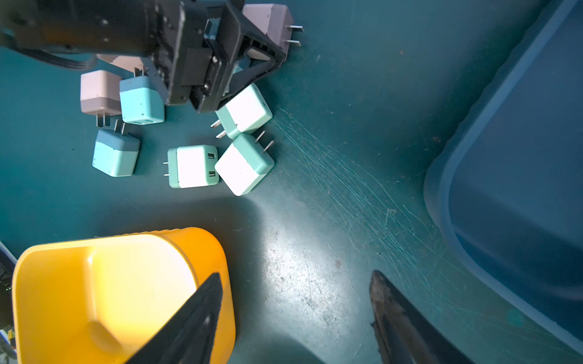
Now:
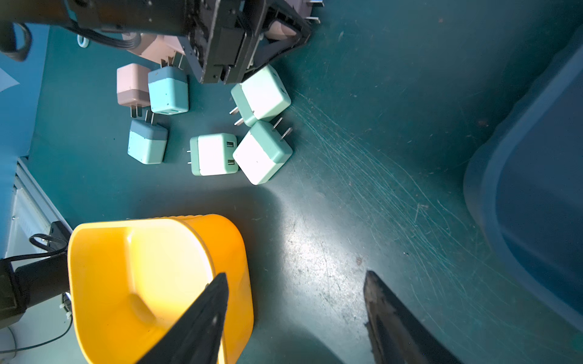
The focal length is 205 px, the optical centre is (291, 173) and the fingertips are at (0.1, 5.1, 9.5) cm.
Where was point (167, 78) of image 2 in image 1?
[142, 87]
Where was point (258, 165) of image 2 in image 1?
[242, 177]
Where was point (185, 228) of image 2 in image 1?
[165, 243]
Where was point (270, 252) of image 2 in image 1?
[252, 262]
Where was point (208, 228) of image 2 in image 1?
[189, 241]
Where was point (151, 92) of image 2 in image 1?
[123, 101]
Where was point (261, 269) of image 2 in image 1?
[243, 281]
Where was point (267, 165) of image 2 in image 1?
[250, 176]
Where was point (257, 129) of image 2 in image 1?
[240, 141]
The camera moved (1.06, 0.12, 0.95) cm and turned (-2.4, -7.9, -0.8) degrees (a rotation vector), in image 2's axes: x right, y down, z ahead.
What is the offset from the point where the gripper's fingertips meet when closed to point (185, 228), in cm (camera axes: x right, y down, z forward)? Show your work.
In image 1: (165, 243)
Lens distortion: small
Without the rotation = (165, 243) rotated by (2.4, 7.9, 0.8) degrees = (202, 228)
Shift in x = 202 − 185 = 17 px
Pixels from centre = 202 − 291 = -89 px
Depth = (focal length × move right − pixels from centre × move ahead) ÷ shift = (205 × 1.06 − (-89) × 0.95) ÷ 17 = (217.3 − (-84.55)) ÷ 17 = 301.85 ÷ 17 = 17.8 cm
Right of the camera ≈ -9.2 cm
Down from the camera ≈ 4.5 cm
From the fingertips = (right, down, depth) − fingertips = (-9.2, 4.5, 17.8) − (0.1, 5.1, 9.5) = (-9.3, -0.6, 8.3) cm
Is that point where the fingertips would close? no
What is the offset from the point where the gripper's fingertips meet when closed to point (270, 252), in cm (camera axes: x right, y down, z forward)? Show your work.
In image 1: (252, 262)
Lens distortion: small
Without the rotation = (252, 262) rotated by (2.4, 7.9, 0.8) degrees = (280, 250)
Shift in x = 280 − 270 = 10 px
Pixels from centre = 280 − 291 = -11 px
Depth = (focal length × move right − pixels from centre × move ahead) ÷ shift = (205 × 1.06 − (-11) × 0.95) ÷ 10 = (217.3 − (-10.45)) ÷ 10 = 227.75 ÷ 10 = 22.8 cm
Right of the camera ≈ -2.3 cm
Down from the camera ≈ 8.2 cm
From the fingertips = (right, down, depth) − fingertips = (-2.3, 8.2, 22.8) − (0.1, 5.1, 9.5) = (-2.4, 3.1, 13.3) cm
Is that point where the fingertips would close? no
